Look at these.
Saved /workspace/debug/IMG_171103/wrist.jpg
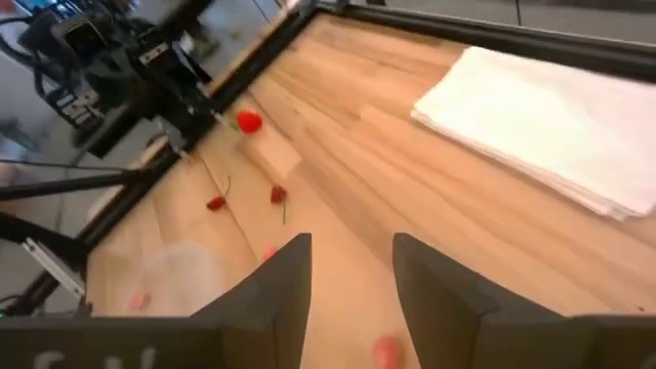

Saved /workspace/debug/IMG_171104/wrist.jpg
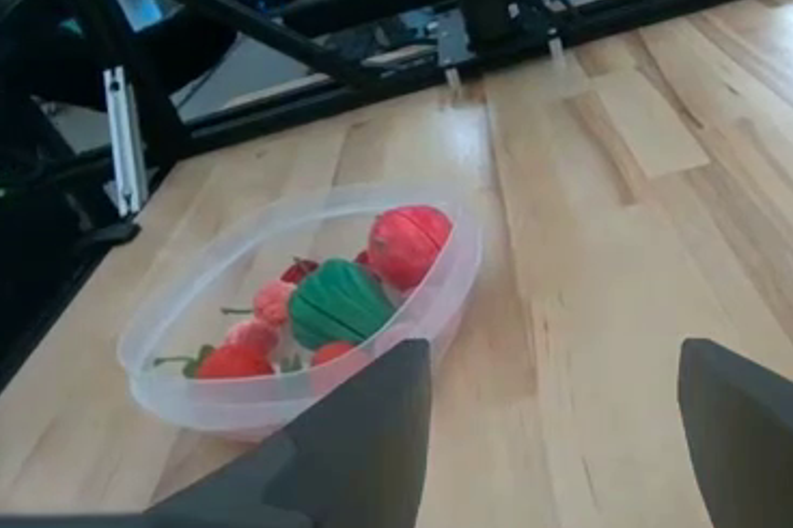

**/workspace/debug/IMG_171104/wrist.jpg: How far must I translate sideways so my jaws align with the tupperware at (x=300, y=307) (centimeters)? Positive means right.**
-10.6

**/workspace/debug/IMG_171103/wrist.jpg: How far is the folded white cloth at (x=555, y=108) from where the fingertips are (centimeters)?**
29.7

